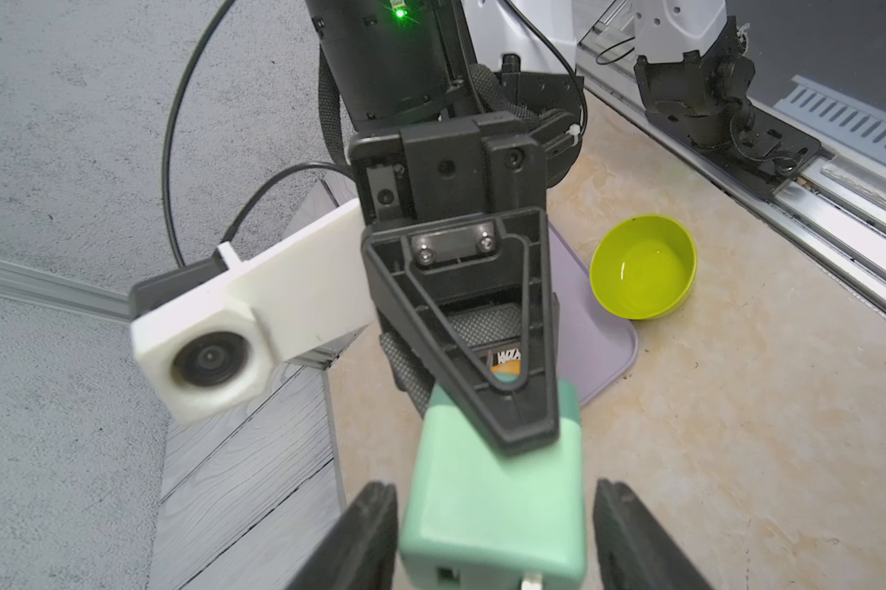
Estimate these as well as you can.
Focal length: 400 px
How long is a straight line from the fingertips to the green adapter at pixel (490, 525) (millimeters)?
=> 11 millimeters
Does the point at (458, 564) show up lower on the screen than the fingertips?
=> yes
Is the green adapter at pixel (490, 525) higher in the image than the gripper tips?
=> no
